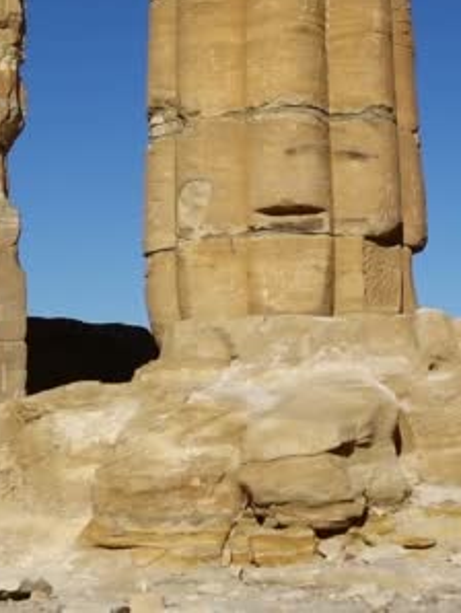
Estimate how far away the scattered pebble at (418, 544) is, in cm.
729.3
